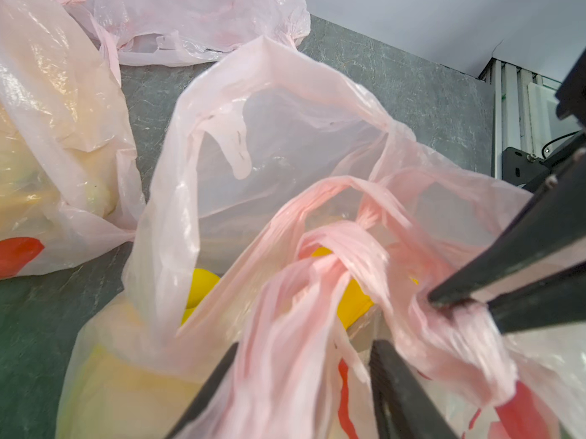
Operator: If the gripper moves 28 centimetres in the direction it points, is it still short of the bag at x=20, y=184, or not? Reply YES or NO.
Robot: NO.
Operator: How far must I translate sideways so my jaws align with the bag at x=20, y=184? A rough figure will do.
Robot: Left 21 centimetres.
